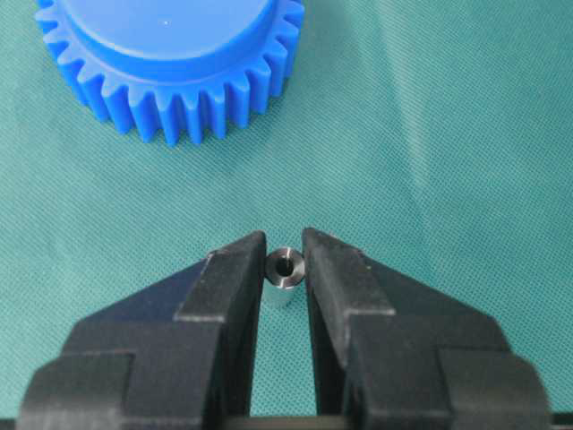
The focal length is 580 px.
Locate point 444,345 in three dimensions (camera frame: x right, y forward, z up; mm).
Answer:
(23, 84, -18)

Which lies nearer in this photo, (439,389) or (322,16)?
(439,389)

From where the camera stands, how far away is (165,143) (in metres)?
0.210

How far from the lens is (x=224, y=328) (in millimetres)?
95

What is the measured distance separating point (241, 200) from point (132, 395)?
13.2cm

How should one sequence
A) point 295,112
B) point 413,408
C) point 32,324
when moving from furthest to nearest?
point 295,112 > point 32,324 > point 413,408

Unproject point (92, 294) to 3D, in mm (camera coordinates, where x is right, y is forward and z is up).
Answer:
(-63, 192, -23)

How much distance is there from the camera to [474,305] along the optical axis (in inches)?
7.93

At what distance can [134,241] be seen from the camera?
199 mm

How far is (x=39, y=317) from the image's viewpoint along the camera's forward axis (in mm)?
189

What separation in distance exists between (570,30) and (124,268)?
20.0 cm

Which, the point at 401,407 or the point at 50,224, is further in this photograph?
the point at 50,224

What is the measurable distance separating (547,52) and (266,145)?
0.121 metres

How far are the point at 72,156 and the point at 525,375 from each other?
17.1 centimetres

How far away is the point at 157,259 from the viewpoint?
0.649 feet

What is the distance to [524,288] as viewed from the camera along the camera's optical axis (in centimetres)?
20.5

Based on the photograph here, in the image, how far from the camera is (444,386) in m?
0.078

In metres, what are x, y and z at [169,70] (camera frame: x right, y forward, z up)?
(-0.035, 0.179, 0.047)

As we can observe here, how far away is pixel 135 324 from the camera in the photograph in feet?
0.295

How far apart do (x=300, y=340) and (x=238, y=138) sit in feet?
0.249

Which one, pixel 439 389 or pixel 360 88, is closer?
pixel 439 389

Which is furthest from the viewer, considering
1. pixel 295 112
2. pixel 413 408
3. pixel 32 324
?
pixel 295 112

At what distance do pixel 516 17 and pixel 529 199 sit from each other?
78 mm
